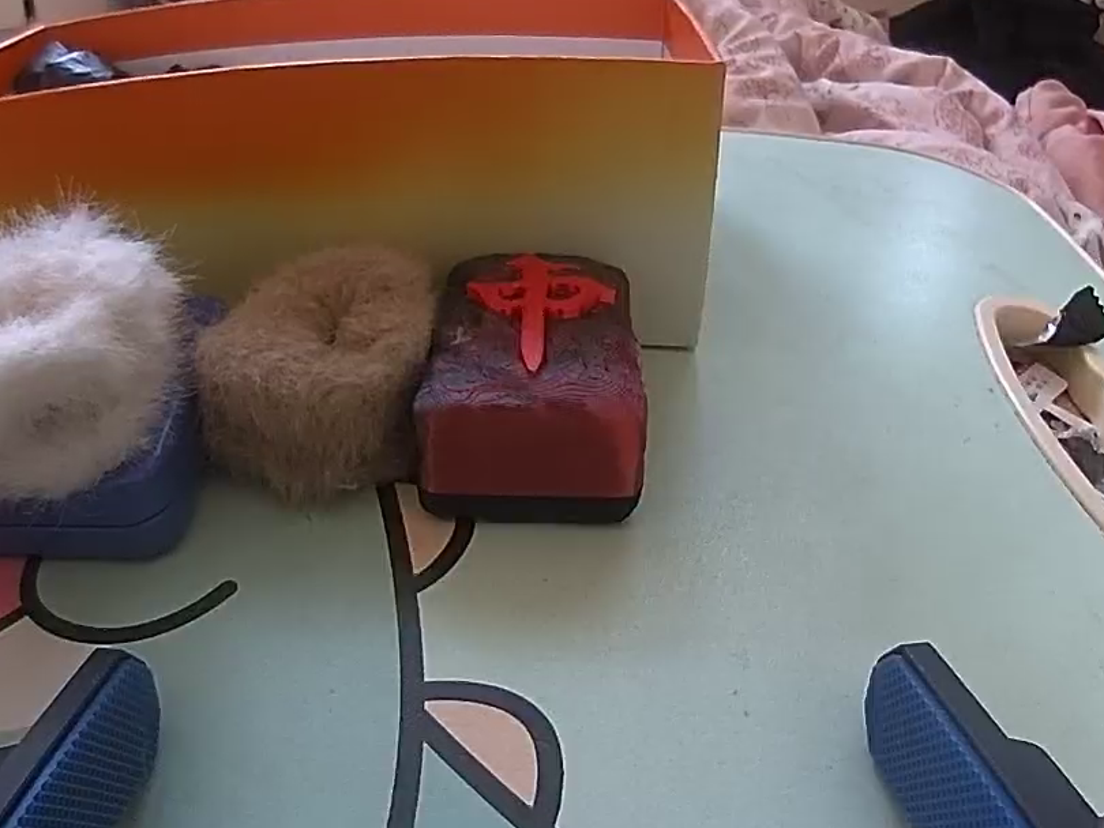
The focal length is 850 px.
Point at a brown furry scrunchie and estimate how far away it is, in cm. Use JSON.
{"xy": [323, 388], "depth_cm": 13.8}
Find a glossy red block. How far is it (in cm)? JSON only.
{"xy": [534, 388], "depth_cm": 13.8}
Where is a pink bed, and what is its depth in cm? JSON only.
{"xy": [923, 89], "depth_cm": 57.7}
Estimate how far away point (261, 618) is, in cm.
13.1
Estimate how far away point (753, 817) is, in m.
0.10
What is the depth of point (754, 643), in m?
0.13
